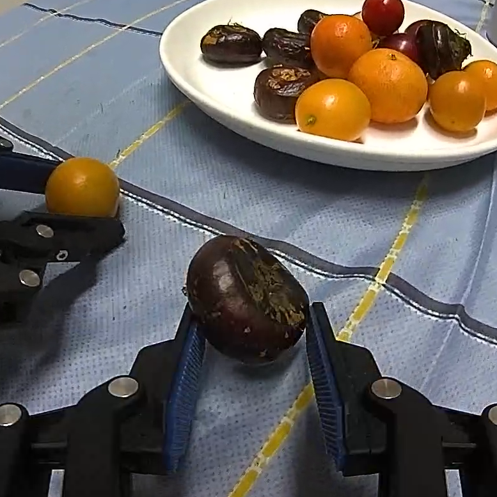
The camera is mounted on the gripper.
<question>At what distance from the camera does the dark chestnut-like fruit at (246, 308) appear, in mm? A rough figure will do. Leave out the unit.</question>
<answer>100</answer>
<question>Is the dark chestnut-like fruit at (246, 308) more than 20 millimeters wide, edge to edge? Reply YES or NO.</question>
<answer>YES</answer>
